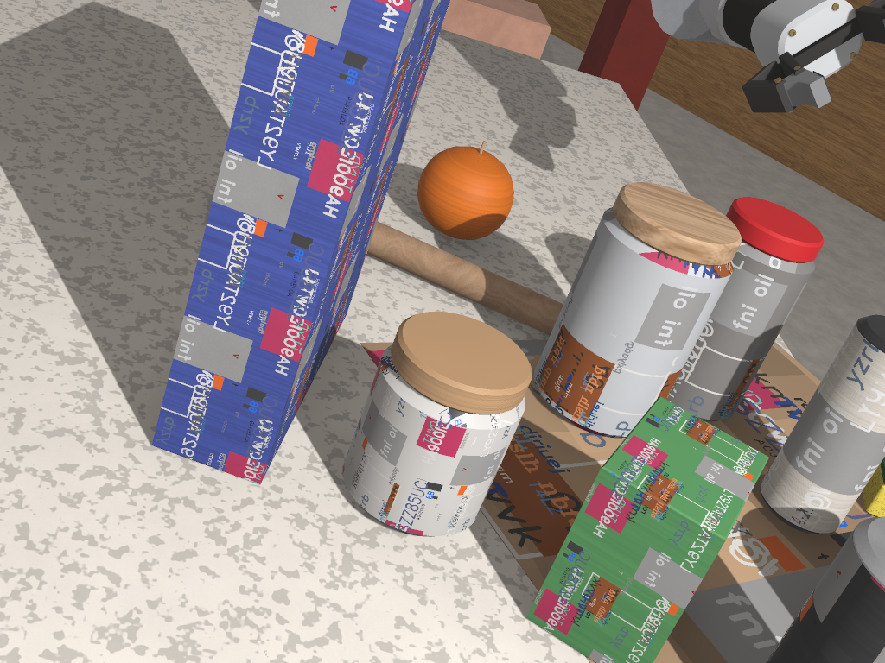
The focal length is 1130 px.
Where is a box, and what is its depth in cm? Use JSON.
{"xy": [646, 536], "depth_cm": 50.1}
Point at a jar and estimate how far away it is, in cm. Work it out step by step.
Pixel: (436, 424)
Opposite edges: (391, 528), (479, 321)
Size in the image = √((479 − 391)² + (528 − 321)²) = 225 px
True size ≈ 11.3 cm
Distance from the camera = focal length × true size ÷ size in the image = 1130 × 11.3 ÷ 225 = 56.8 cm
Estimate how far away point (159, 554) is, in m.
0.505
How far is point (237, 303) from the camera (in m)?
0.520
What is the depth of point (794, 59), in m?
0.769
